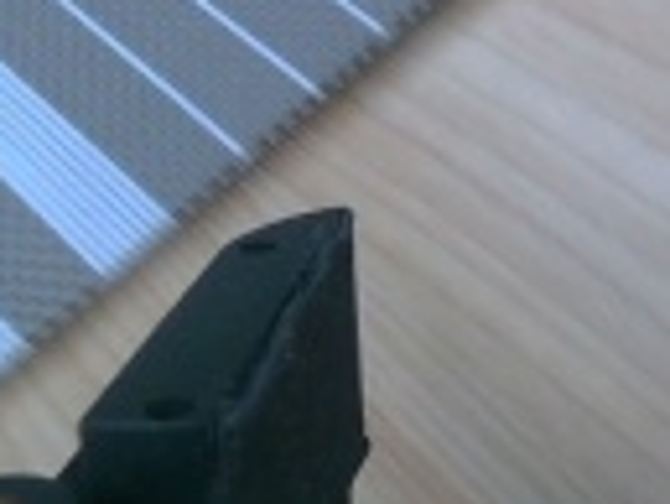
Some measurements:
From the viewpoint of this photo, the point at 142,449 is 7.0 centimeters away.
By my estimate, the point at 527,439 is 13.3 centimeters from the camera.
From the lens, the point at 127,132 is about 16.5 centimeters away.
The point at 205,163 appears at a camera distance of 16.0 centimeters.
From the viewpoint of this photo, the point at 355,2 is 16.8 centimeters away.
